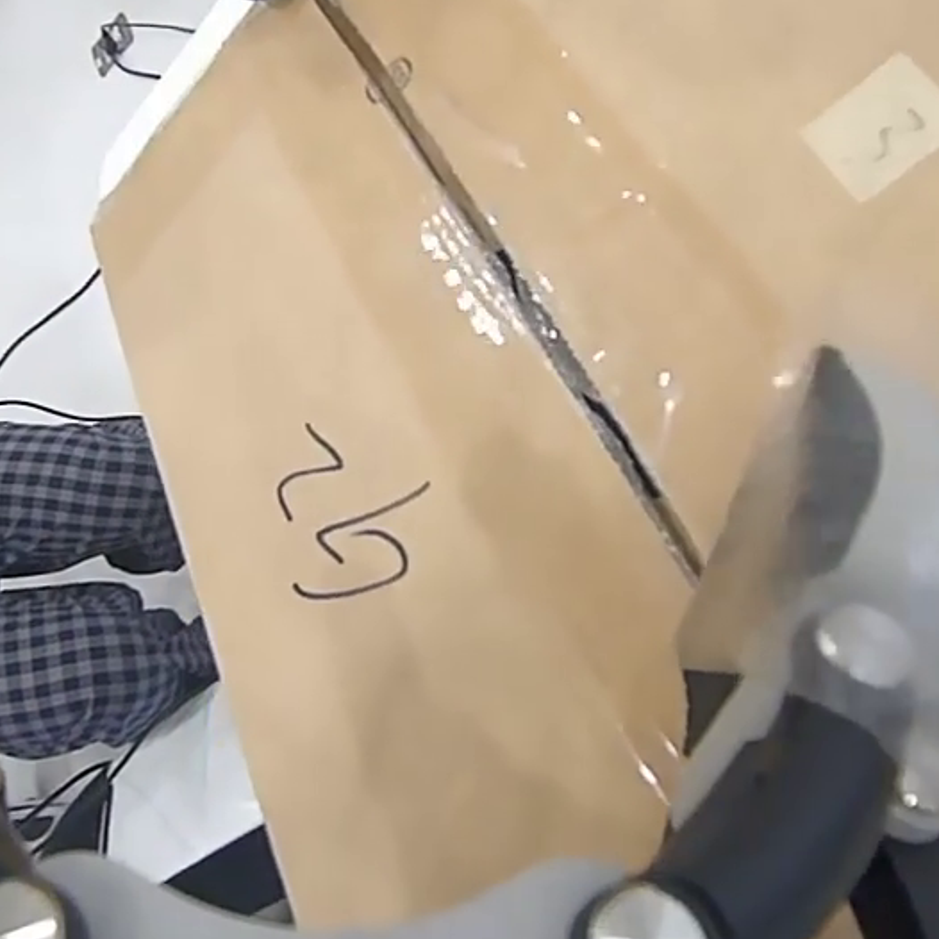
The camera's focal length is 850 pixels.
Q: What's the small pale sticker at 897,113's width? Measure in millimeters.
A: 21 mm.
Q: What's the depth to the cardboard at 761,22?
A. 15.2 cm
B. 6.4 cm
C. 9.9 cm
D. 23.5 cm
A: A.
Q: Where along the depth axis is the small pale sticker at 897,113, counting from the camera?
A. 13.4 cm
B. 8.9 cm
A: A.
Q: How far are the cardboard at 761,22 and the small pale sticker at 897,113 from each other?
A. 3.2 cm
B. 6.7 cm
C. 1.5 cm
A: A.
